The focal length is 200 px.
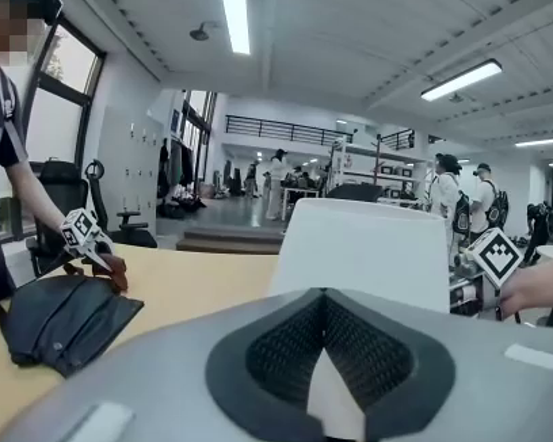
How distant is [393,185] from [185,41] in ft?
13.21

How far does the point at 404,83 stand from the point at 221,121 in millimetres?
4063

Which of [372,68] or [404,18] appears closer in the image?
[404,18]

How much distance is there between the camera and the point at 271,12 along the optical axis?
1300 millimetres

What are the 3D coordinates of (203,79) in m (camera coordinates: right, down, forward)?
(-1.352, -2.364, 3.013)

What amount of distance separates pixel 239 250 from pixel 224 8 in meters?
2.75

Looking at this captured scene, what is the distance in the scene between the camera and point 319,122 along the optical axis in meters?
4.61

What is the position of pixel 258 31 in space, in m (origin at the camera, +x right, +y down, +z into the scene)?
(-0.317, -2.140, 1.790)

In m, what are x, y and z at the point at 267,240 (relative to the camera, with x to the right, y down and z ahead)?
(-0.143, 0.315, 3.328)

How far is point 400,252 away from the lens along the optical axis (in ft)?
0.41

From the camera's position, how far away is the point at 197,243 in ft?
9.95

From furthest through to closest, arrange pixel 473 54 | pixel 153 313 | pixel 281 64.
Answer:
pixel 281 64 > pixel 473 54 > pixel 153 313

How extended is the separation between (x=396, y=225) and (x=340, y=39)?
268.4 centimetres

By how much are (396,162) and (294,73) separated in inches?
93.40

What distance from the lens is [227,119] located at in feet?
15.01

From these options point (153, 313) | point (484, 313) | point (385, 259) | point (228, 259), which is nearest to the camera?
point (385, 259)

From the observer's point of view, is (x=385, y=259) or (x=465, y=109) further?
(x=465, y=109)

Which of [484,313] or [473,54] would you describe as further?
[473,54]

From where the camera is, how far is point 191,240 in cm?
312.0

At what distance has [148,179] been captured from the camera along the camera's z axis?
2.68m

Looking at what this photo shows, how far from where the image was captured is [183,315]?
545 mm

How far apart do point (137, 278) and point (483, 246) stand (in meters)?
0.94

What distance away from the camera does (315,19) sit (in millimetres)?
1475
